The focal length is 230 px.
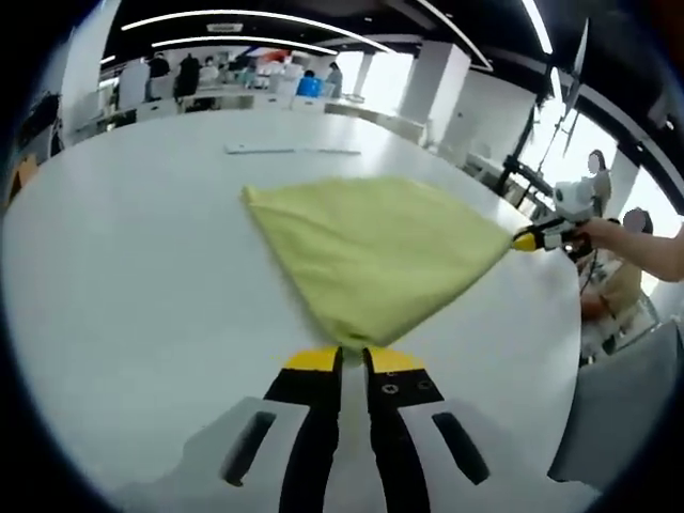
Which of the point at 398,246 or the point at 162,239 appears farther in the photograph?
the point at 398,246

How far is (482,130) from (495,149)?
17.56 inches

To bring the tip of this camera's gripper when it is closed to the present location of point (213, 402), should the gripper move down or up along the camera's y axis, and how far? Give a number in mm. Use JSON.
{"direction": "down", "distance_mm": 30}

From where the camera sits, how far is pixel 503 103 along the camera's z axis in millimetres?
2845

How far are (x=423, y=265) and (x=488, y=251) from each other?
0.141 metres

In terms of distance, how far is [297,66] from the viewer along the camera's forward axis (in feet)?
5.576

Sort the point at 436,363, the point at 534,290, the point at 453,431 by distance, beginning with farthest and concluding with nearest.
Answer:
the point at 534,290, the point at 436,363, the point at 453,431

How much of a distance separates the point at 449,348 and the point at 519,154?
0.929 m

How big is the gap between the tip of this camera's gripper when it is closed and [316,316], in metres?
0.031

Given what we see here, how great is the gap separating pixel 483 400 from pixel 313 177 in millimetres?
326

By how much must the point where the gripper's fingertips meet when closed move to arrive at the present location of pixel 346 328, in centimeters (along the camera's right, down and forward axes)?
(0.0, -0.1, 1.8)

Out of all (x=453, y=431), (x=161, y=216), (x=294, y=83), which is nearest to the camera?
(x=453, y=431)

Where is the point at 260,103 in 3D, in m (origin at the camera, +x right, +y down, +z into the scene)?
(-0.863, -1.415, 1.678)

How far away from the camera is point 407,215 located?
0.940ft

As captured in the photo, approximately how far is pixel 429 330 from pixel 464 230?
0.206 metres

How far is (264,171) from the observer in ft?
0.960

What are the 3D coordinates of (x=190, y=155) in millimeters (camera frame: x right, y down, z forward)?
(-277, -167, 291)

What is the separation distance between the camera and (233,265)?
0.158m

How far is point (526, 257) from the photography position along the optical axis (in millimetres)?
322

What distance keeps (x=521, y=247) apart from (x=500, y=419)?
301mm

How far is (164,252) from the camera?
143 millimetres

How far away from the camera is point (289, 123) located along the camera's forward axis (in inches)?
23.11

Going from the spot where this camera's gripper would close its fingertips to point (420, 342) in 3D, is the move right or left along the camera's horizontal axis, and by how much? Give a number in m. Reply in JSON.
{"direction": "right", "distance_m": 0.052}

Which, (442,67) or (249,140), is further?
(442,67)

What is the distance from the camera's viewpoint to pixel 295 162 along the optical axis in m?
0.344

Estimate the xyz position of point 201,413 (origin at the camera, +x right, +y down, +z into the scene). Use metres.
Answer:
(-0.079, 0.085, 0.077)

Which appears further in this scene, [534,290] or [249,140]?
[249,140]
